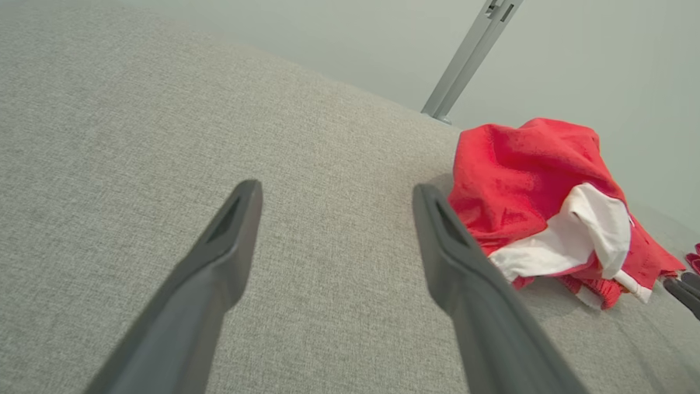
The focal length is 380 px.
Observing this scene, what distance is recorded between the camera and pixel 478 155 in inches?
10.94

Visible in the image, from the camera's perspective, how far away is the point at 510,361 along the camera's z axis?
6.5 centimetres

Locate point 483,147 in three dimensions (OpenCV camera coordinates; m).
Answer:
(0.097, -0.037, 0.283)

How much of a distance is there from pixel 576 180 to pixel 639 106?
2.486 ft

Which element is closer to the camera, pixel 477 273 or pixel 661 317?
pixel 477 273

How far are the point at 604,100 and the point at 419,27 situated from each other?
436mm

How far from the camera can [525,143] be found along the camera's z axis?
26.9 cm

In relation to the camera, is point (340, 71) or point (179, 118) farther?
point (340, 71)

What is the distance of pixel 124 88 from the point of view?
282 mm

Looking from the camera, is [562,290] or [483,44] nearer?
[562,290]

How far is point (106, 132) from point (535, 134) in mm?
295

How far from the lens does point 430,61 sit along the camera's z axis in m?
0.749

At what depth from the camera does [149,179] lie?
23.0 centimetres

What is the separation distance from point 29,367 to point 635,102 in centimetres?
103.1

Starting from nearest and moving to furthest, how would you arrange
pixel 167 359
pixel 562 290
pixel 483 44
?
pixel 167 359
pixel 562 290
pixel 483 44

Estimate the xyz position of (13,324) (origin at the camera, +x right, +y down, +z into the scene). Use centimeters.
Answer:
(-14.9, 5.7, 15.7)

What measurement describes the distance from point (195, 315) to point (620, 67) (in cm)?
94.6

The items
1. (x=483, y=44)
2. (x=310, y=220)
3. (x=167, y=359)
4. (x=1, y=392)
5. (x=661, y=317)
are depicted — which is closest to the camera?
(x=167, y=359)

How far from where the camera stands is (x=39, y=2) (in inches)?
13.59

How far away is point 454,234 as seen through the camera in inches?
3.53

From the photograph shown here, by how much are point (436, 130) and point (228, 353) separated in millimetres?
359

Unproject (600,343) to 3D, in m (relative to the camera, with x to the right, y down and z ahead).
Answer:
(0.185, 0.108, 0.294)

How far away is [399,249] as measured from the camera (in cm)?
27.5
